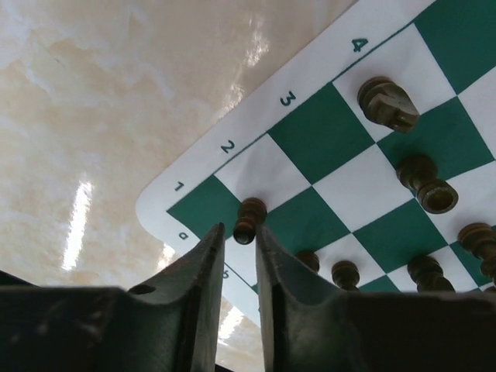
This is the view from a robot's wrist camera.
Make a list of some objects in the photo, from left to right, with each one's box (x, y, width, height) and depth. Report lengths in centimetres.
- green white chessboard: [136, 0, 360, 324], 14.9 cm
- brown chess pawn: [233, 198, 34, 47], 15.9 cm
- brown chess pawn: [332, 260, 28, 31], 17.2 cm
- brown chess pawn: [358, 77, 61, 56], 10.5 cm
- brown chess pawn: [397, 155, 62, 59], 13.3 cm
- brown chess pawn: [408, 256, 47, 36], 15.8 cm
- brown chess pawn: [458, 222, 38, 62], 14.9 cm

